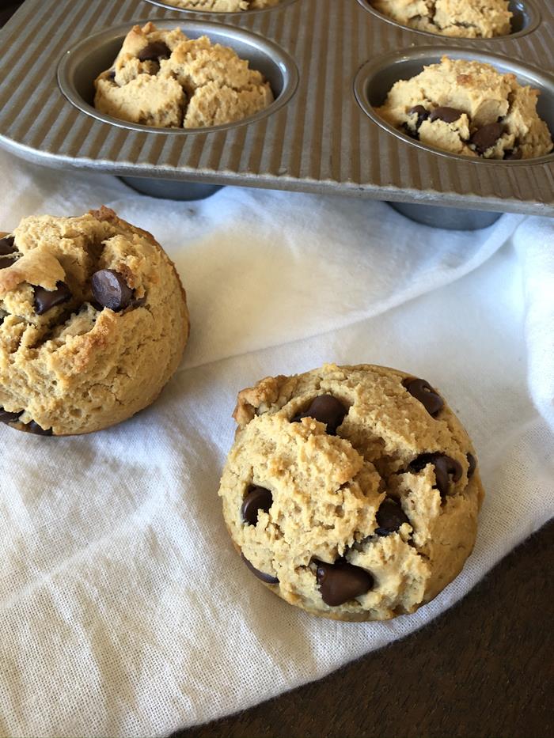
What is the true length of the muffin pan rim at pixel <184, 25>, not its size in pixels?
3.0 in
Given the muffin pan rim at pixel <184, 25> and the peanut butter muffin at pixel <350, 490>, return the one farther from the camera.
the muffin pan rim
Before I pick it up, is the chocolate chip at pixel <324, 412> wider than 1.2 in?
no
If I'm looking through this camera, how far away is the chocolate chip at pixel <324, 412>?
9.4 in
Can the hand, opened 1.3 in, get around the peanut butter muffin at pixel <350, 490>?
no
